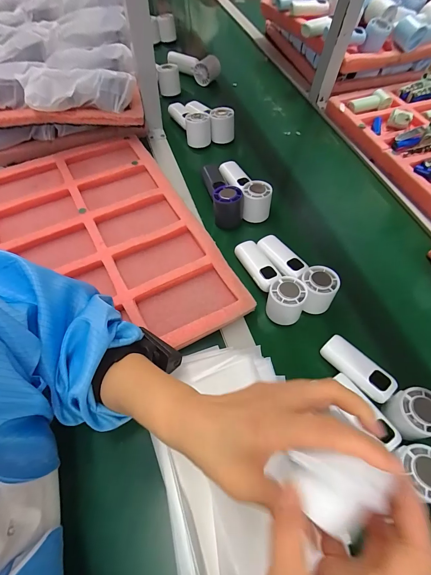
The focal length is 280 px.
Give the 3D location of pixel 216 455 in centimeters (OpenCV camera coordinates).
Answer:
(0.0, 12.5, 21.0)

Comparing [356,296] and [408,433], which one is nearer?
[408,433]

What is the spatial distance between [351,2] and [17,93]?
62.7 cm

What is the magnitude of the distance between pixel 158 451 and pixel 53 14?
0.877m

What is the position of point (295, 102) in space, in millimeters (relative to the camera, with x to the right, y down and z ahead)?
(205, -478, 743)

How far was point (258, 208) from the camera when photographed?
1.698ft

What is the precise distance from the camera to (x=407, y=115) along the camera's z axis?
2.057 ft

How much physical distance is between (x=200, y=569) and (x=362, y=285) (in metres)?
0.433

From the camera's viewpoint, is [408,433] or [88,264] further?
[88,264]

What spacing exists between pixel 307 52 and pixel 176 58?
0.349 meters

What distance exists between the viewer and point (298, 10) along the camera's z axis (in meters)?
0.725

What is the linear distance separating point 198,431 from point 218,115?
24.57 inches

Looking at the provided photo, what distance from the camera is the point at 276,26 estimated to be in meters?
0.809

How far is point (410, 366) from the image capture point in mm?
442

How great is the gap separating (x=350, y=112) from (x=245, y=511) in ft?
2.595

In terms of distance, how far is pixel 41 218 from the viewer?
1.676 feet

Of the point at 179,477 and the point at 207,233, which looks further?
the point at 207,233

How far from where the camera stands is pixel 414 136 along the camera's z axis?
1.983 ft

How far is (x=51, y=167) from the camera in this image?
566 mm

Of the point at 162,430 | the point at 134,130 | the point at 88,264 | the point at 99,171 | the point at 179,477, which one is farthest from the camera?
the point at 134,130

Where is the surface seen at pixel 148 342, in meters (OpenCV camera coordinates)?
(-0.084, 0.069, 0.348)

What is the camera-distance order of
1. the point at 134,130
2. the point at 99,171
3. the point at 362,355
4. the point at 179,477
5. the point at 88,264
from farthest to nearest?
the point at 134,130, the point at 99,171, the point at 88,264, the point at 362,355, the point at 179,477

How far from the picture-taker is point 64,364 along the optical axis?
0.288 meters
